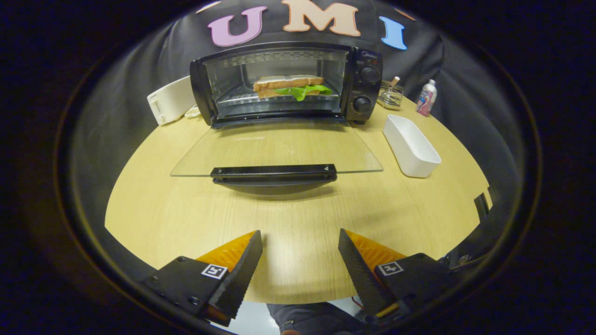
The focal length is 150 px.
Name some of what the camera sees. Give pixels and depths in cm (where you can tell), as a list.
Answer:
- white toaster-looking appliance (172, 100)
- small wire holder (389, 95)
- toaster oven (286, 83): 22.0 cm
- wire rack (242, 98)
- little white bottle (426, 98)
- wooden table (298, 218): 17.6 cm

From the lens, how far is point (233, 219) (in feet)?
0.557

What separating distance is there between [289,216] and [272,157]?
0.354ft

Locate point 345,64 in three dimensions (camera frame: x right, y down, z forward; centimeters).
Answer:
(7.5, -21.6, 18.9)

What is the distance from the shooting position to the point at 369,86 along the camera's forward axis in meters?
0.212

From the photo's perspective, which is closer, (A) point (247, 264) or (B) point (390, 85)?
(A) point (247, 264)

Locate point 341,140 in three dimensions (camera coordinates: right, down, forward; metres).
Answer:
(0.072, -0.068, 0.265)

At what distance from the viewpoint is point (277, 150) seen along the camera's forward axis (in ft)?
0.792

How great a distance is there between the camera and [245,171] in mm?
147

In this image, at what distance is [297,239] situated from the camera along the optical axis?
0.160 m

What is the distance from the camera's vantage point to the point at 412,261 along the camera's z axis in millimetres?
61

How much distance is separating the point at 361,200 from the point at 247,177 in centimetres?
14.9

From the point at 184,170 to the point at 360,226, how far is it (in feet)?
0.962

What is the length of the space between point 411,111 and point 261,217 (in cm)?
60.4

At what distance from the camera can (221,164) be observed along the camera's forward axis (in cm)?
22.0

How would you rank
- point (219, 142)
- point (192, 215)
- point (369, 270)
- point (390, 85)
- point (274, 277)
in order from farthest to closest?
point (390, 85), point (219, 142), point (192, 215), point (274, 277), point (369, 270)

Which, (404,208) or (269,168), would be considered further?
(404,208)

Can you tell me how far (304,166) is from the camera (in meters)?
0.152
